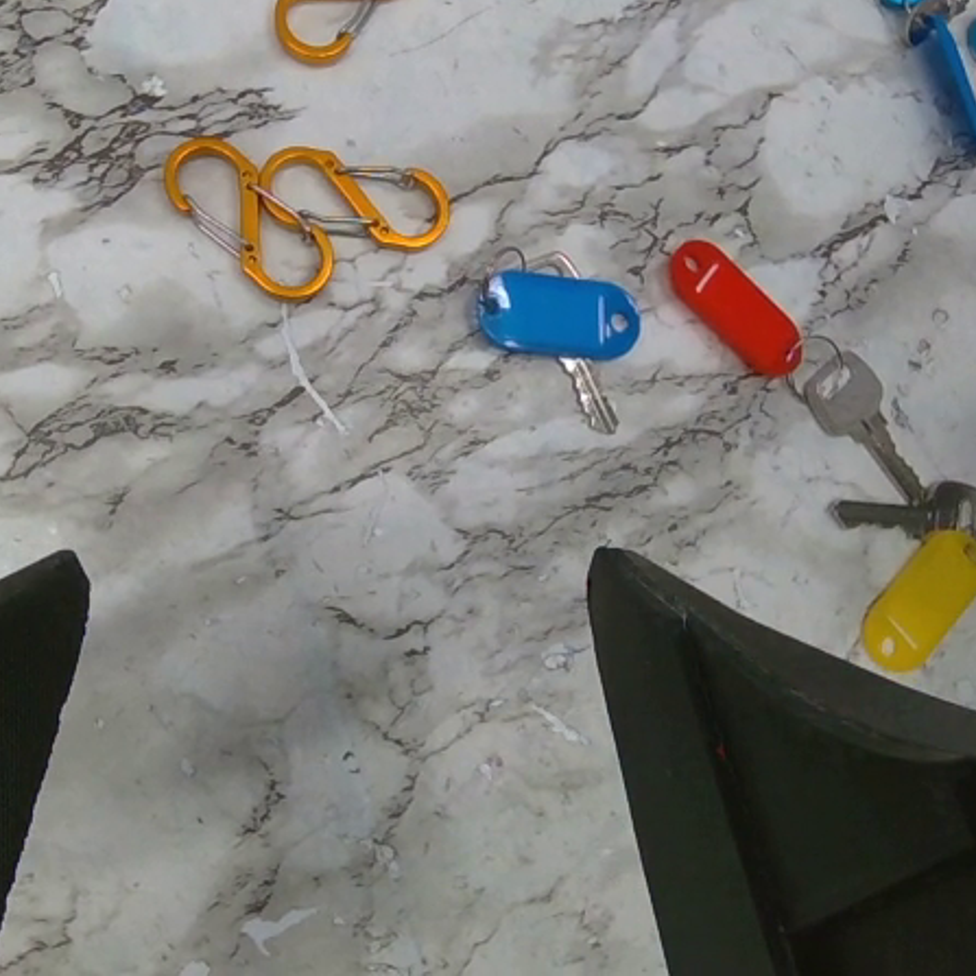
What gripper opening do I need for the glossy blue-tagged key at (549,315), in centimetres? about 2.2 centimetres
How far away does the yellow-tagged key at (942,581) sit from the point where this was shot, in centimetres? about 24.9 centimetres
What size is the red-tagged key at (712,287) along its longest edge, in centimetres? about 4.8 centimetres
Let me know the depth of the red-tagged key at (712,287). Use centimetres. about 24.4 centimetres
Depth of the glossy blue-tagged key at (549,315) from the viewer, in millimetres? about 232 millimetres
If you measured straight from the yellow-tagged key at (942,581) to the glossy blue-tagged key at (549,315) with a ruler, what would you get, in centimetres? about 14.2 centimetres
